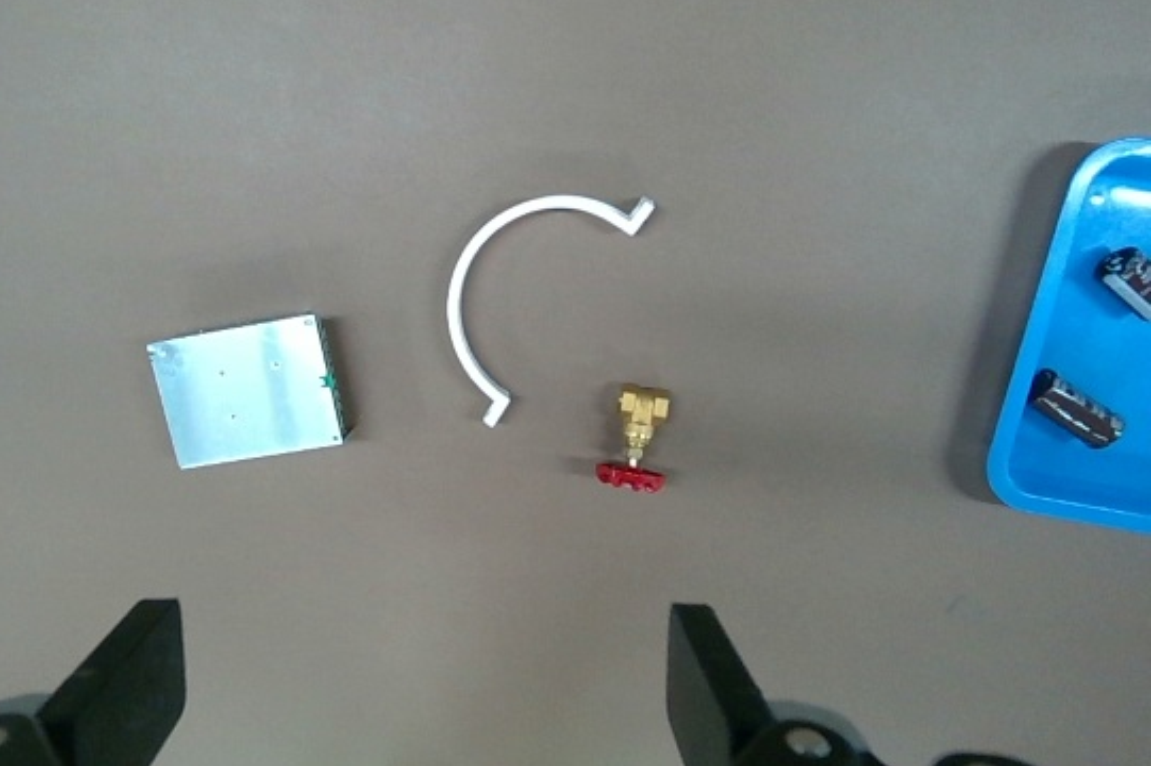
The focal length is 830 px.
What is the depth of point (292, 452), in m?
0.651
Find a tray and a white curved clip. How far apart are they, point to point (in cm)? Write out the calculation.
Tray: at (1088, 337), depth ≈ 58.2 cm
White curved clip: at (628, 222), depth ≈ 57.6 cm
Gap across the image ≈ 33.9 cm
Depth gap = 58.2 - 57.6 = 0.6 cm
Total distance = √(gap across the image² + depth gap²) = √(33.9² + 0.6²) = 33.9 cm
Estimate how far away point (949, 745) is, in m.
0.657
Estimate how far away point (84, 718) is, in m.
0.115
